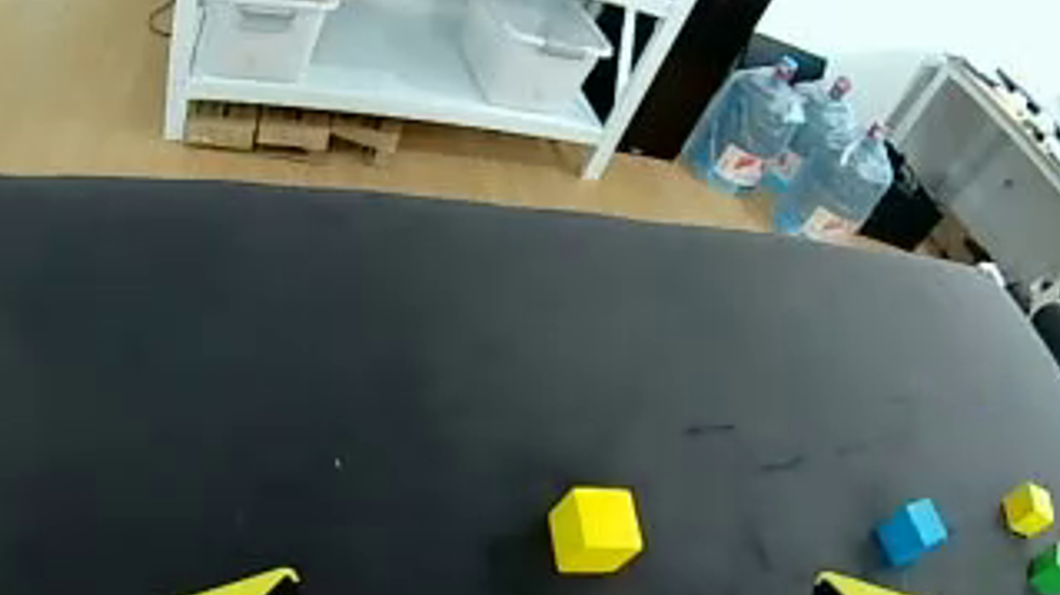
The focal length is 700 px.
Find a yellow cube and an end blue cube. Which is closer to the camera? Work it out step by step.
Yellow cube: pixel (593, 520), depth ≈ 30.0 cm
End blue cube: pixel (908, 530), depth ≈ 38.4 cm
Depths: 30.0 < 38.4
Closer to the camera: yellow cube
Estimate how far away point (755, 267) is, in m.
0.552
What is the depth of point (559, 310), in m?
0.427
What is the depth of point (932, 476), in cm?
47.2
